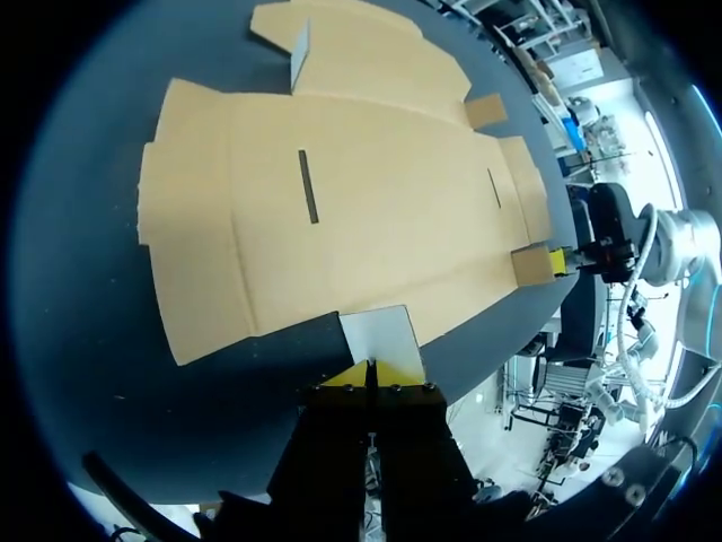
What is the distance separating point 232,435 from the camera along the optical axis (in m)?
0.09

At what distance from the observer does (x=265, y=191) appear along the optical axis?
106 millimetres

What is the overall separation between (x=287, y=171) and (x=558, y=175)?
0.65m

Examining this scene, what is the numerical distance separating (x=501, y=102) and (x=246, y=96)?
23.5 cm

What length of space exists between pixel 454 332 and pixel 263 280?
13.4 cm

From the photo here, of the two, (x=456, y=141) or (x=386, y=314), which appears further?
(x=456, y=141)

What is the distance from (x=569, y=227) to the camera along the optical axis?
410 mm

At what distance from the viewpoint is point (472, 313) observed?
0.585 feet

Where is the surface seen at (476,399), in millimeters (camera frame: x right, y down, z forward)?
(716, 815, 1352)

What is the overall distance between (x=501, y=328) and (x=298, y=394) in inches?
7.45

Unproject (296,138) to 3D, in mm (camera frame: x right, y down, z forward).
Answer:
(-43, -81, 114)

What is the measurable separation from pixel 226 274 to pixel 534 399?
187.7cm

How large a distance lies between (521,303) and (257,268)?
25.8cm

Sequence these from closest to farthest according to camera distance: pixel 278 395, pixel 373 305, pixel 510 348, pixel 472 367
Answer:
pixel 278 395 < pixel 373 305 < pixel 472 367 < pixel 510 348

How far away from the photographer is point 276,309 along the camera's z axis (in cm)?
10.7

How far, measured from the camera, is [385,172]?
14.3 centimetres

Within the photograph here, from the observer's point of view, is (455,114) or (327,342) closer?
(327,342)

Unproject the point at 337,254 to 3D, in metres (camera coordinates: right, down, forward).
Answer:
(-0.018, -0.013, 0.125)

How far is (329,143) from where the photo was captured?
0.409ft

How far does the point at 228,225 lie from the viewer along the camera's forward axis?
0.10 m

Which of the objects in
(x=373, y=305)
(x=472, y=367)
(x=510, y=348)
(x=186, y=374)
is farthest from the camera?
(x=510, y=348)

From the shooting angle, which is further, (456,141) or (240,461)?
(456,141)

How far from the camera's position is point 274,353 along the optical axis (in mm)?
105
